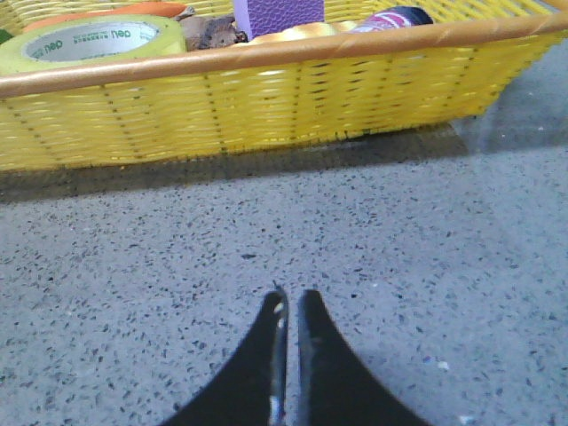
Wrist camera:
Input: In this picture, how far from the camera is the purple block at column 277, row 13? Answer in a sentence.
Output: Looking through the camera, the purple block at column 277, row 13 is about 322 mm away.
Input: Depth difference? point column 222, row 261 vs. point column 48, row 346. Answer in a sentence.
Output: The offset in depth of point column 222, row 261 relative to point column 48, row 346 is 29 mm.
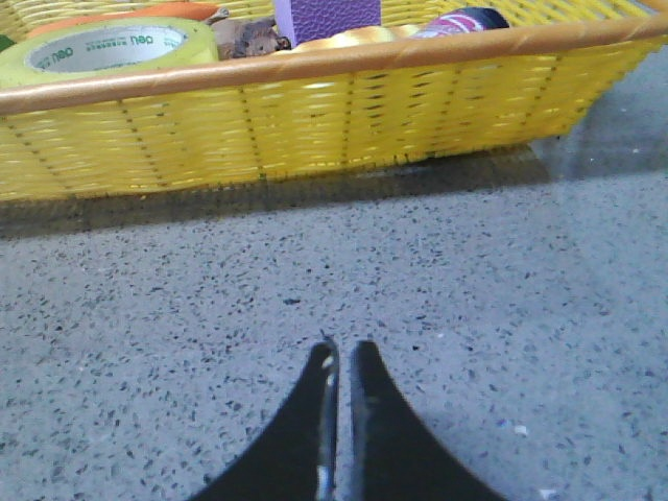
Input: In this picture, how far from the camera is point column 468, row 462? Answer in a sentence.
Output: Looking through the camera, point column 468, row 462 is about 139 mm away.
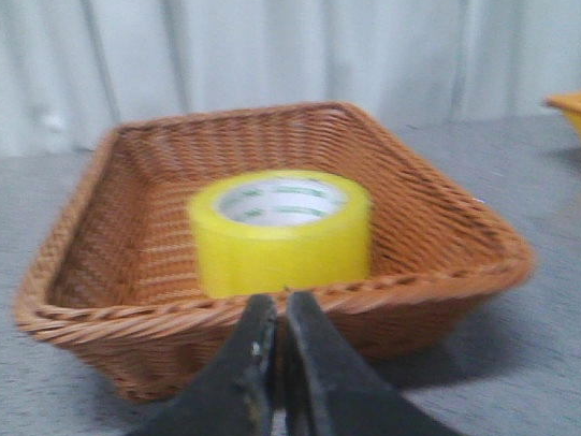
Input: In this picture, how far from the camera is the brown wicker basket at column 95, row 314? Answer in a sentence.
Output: Looking through the camera, the brown wicker basket at column 95, row 314 is about 219 mm away.
